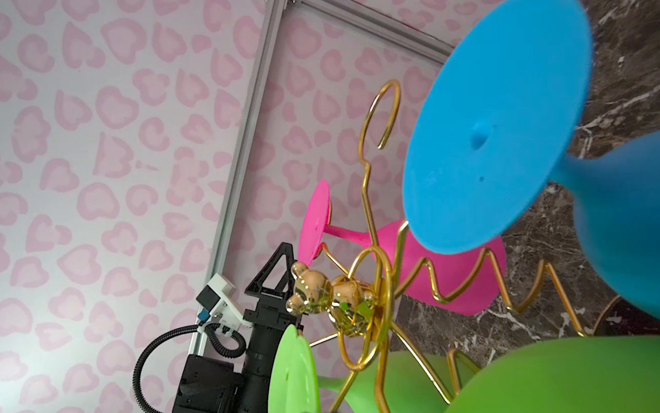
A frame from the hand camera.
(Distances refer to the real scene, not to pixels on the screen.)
Prompt: I want to know how far pixel (x=97, y=15) is from pixel (x=183, y=89).
Response: I get 18.1 cm.

Prompt: I want to know how far pixel (x=444, y=5) is from pixel (x=1, y=58).
Response: I get 78.5 cm.

Prompt: I want to know how far pixel (x=99, y=361) is from pixel (x=429, y=160).
Response: I get 77.2 cm.

Prompt: what is the distance from camera to pixel (x=99, y=361) minus the distance to pixel (x=429, y=160)
Response: Depth difference is 50.6 cm.

Prompt: Give the depth of pixel (x=256, y=110) relative to the camera.
Response: That's 67.6 cm.

Prompt: Give me the range from the camera to pixel (x=97, y=15).
Response: That's 63.1 cm.

Prompt: How far off is pixel (x=444, y=5) from whoever took this picture?
Response: I'd estimate 66.0 cm.

